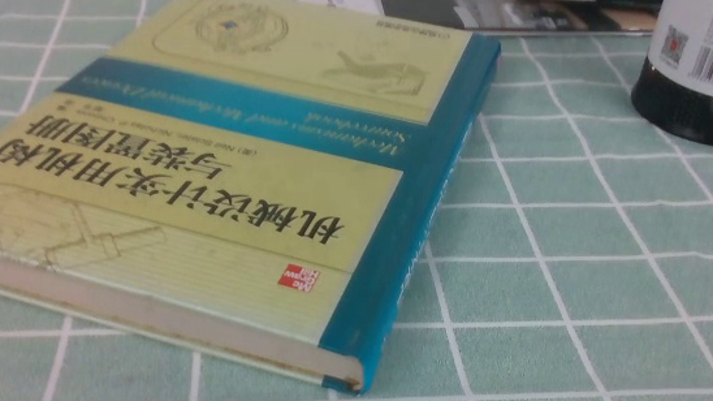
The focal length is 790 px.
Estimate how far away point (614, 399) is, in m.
0.299
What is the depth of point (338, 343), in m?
0.283
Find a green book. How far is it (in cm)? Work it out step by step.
Location: (256, 163)
Endpoints: (32, 107), (430, 218)
Span in pixels = sqrt((430 - 32)^2 + (218 - 107)^2) = 413 px
Physical span ≈ 20.2 cm
Distance from the camera = focal length * physical span / span in pixels = 790 * 20.2 / 413 = 38.6 cm
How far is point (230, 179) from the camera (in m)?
0.352
